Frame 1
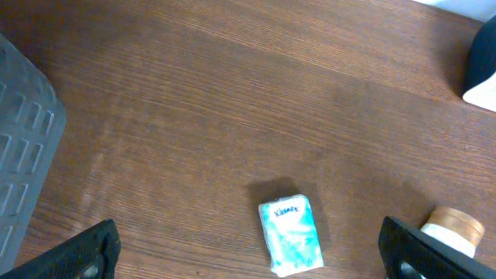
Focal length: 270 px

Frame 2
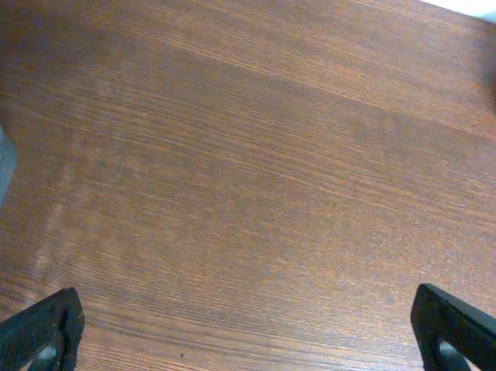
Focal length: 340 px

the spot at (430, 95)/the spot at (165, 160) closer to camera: the spot at (165, 160)
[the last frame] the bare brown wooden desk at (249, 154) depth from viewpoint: 0.326 m
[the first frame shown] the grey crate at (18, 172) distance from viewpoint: 0.224 m
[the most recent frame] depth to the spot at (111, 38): 0.335 m
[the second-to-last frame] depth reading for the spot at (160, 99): 0.318 m
